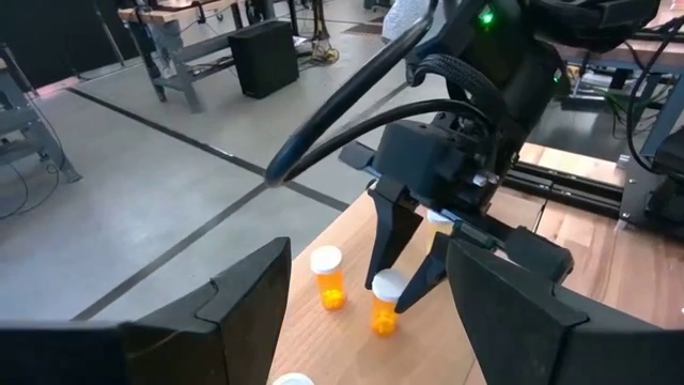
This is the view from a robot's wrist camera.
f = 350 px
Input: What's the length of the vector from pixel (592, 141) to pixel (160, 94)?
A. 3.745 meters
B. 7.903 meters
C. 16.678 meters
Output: A
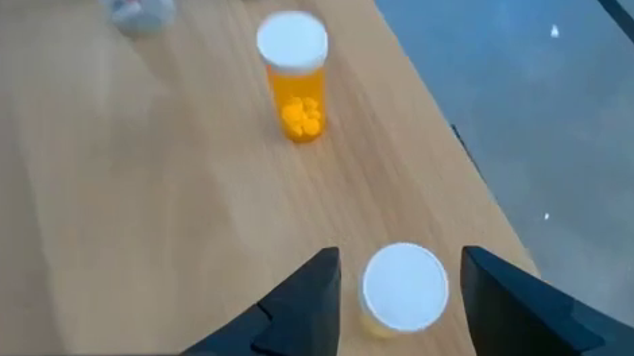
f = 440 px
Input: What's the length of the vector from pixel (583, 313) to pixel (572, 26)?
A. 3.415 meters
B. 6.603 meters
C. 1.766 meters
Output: C
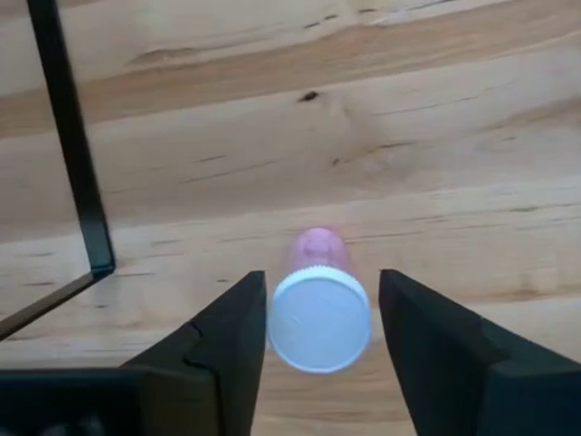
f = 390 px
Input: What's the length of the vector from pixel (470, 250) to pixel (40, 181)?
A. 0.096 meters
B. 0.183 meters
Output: B
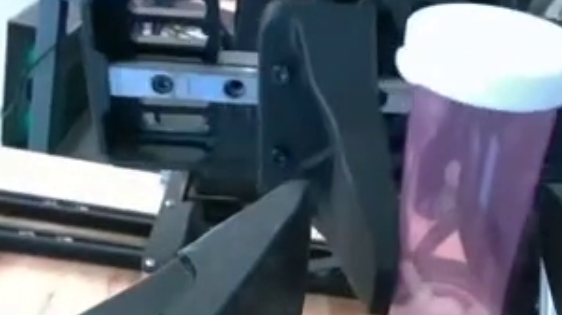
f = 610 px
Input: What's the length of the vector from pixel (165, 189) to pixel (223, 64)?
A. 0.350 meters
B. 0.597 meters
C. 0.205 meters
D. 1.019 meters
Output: B
